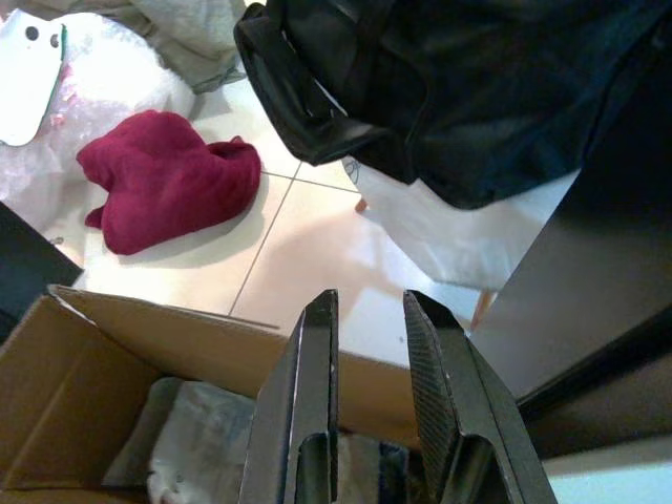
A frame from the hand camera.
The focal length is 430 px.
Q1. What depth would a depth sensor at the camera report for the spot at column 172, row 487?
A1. 0.468 m

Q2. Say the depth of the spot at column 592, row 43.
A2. 0.291 m

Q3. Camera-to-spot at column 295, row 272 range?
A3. 0.890 m

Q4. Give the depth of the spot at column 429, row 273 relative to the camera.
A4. 0.686 m

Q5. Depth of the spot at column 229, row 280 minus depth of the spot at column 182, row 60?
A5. -0.186 m

